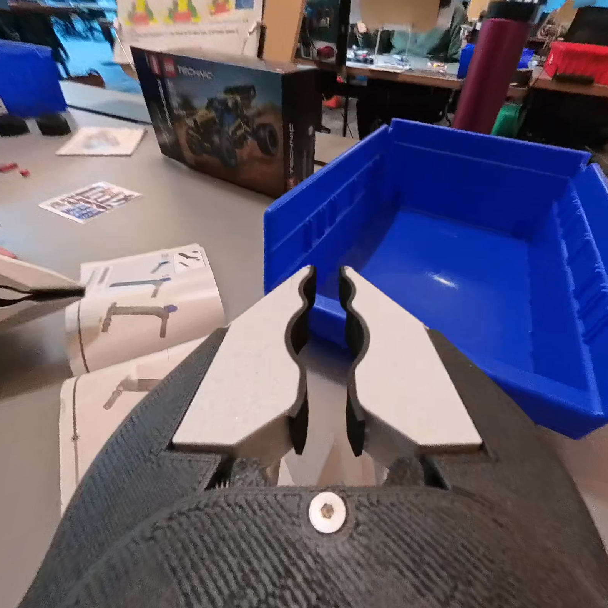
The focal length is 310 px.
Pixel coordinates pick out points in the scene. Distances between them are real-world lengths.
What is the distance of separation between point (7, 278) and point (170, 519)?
21.5cm

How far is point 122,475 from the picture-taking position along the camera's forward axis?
6.2cm

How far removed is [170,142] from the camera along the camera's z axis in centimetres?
48.3

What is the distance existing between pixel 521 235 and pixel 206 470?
16.82 inches

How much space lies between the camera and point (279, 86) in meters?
0.325

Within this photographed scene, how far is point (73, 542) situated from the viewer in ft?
0.176

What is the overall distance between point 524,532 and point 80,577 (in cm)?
6.7

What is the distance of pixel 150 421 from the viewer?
0.233 feet

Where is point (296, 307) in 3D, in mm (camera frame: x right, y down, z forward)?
(-2, 1, 104)

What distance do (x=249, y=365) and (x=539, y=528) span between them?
6.6cm

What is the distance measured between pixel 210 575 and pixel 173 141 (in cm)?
54.8

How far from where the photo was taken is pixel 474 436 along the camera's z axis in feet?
0.206

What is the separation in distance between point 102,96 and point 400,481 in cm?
103.8

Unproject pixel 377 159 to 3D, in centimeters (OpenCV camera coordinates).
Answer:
(8.5, -16.3, 33.8)

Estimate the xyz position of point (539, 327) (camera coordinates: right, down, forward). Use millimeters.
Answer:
(195, 19, 238)

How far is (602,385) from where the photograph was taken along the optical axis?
0.500 ft

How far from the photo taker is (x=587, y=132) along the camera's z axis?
1.398m

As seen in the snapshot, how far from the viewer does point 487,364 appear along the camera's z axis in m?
0.169
